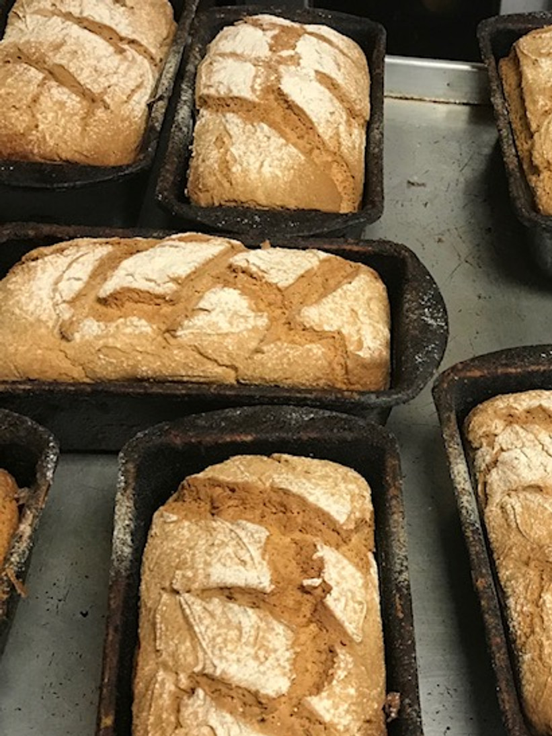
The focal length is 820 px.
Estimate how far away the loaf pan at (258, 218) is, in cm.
53.8
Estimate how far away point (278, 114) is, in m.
0.532
